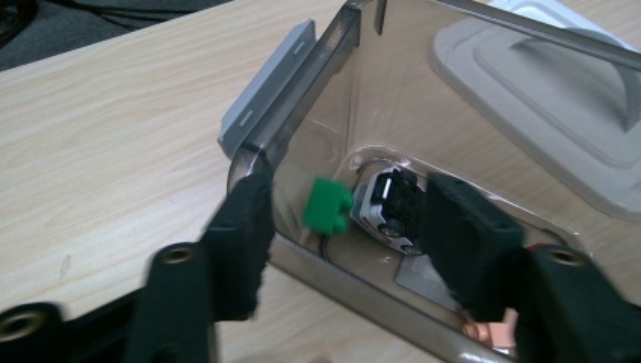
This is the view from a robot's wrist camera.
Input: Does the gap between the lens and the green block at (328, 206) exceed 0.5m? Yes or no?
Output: no
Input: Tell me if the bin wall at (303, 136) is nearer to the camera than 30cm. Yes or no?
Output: yes
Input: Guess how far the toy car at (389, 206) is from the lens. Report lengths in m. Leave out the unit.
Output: 0.202
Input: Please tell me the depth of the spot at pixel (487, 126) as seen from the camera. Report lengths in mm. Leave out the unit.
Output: 294
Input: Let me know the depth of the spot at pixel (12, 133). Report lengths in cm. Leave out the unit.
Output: 28.5
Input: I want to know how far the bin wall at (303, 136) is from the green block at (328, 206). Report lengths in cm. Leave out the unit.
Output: 5.3
